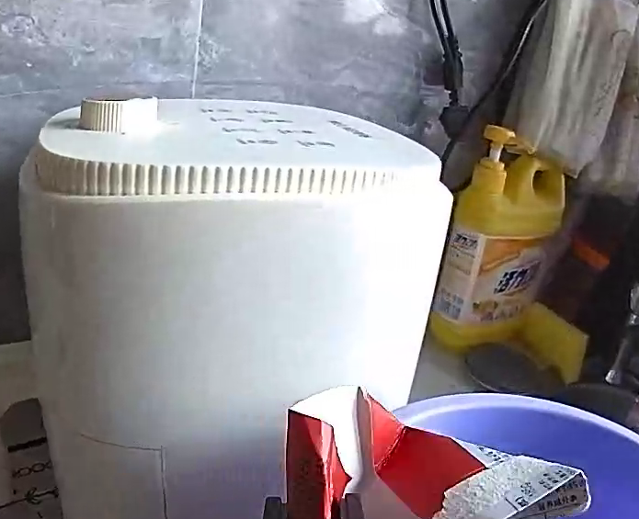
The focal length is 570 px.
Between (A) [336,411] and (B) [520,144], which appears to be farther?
(B) [520,144]

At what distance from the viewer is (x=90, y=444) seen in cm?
22.7

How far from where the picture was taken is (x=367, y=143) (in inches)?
10.67

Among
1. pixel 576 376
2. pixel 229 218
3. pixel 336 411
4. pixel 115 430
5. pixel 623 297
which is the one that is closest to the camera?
pixel 336 411

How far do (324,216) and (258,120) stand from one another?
0.11 m

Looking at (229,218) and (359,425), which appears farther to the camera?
(229,218)

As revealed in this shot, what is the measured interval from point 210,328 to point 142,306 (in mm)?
27

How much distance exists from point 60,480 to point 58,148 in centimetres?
18.0

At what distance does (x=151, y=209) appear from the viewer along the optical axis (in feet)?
0.61

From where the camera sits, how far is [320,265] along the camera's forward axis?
8.54 inches

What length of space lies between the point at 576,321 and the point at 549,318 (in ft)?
0.37

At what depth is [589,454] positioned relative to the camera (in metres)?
0.23

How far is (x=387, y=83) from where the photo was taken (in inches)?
19.51

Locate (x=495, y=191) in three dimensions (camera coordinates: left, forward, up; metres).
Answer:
(-0.170, 0.534, 0.071)

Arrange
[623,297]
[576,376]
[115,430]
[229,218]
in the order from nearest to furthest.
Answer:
[229,218] < [115,430] < [576,376] < [623,297]

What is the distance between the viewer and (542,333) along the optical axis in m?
0.61

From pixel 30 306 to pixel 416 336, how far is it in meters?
0.18

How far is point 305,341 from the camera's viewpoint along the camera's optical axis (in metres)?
0.23

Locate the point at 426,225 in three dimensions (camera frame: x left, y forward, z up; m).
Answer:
(-0.046, 0.245, 0.016)

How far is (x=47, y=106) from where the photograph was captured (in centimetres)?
34.5

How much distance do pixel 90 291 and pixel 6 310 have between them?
0.755ft

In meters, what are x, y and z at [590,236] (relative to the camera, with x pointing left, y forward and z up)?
(-0.352, 0.682, 0.042)

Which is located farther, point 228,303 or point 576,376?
point 576,376
